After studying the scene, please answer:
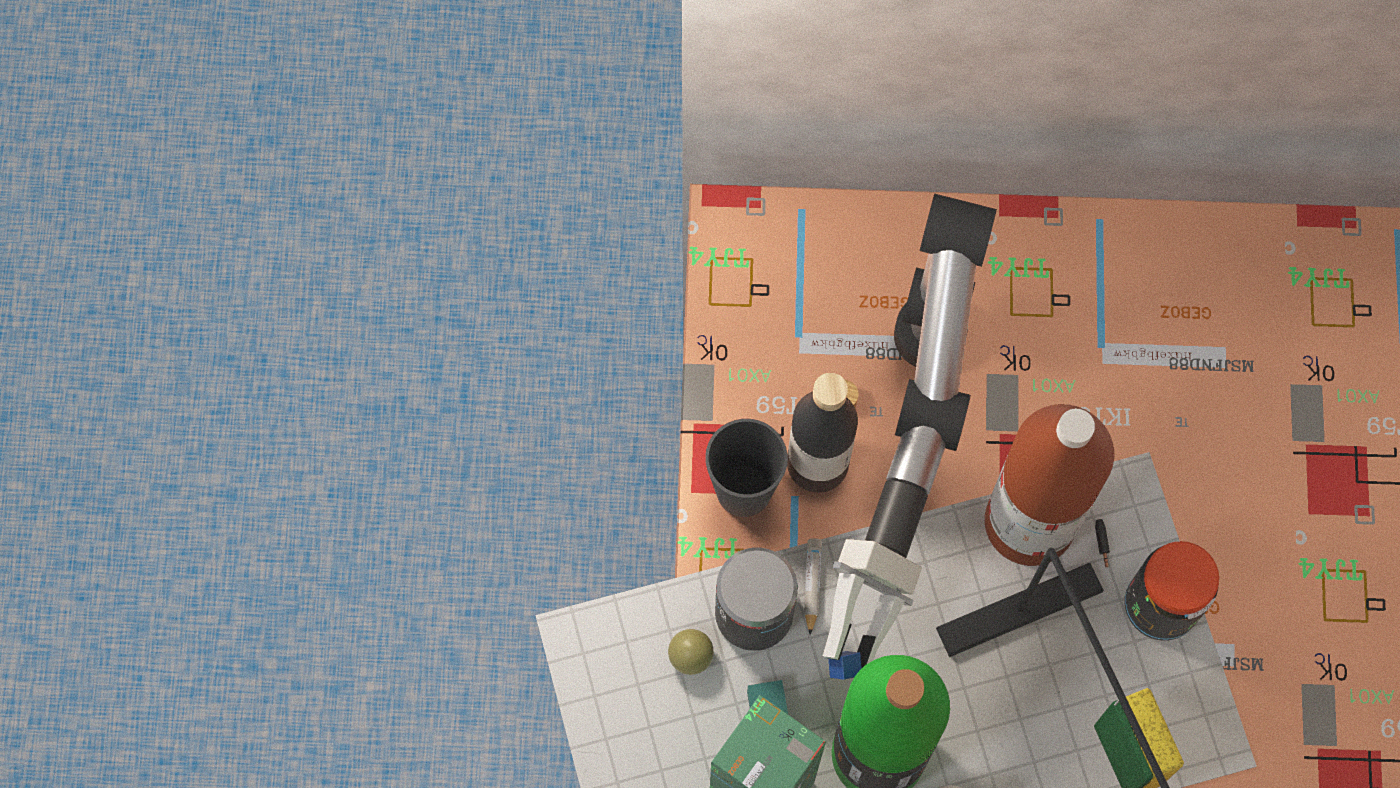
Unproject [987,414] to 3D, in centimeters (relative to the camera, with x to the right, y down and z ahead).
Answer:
(27.9, 2.0, 252.0)

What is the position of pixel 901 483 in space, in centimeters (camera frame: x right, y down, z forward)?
(18.0, 8.0, 231.5)

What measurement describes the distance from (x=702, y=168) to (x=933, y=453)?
54.2 cm

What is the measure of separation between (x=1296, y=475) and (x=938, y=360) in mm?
419

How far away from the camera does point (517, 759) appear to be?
3.253 m

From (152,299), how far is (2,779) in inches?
25.72

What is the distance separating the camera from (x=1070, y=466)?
2.220 metres

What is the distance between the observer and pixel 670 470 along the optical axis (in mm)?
3369

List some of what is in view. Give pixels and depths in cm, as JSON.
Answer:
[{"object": "bottle", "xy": [822, 435], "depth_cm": 234.5}, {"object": "plug", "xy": [1102, 540], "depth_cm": 246.9}]

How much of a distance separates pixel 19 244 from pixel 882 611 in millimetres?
1614

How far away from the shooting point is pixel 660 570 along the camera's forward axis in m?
3.329

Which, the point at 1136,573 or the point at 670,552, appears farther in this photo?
the point at 670,552

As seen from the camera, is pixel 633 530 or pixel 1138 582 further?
pixel 633 530

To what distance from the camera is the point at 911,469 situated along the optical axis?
2.317m

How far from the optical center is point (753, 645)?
95.21 inches

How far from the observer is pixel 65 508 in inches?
131.88

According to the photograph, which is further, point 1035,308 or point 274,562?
point 274,562

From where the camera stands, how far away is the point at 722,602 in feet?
7.703
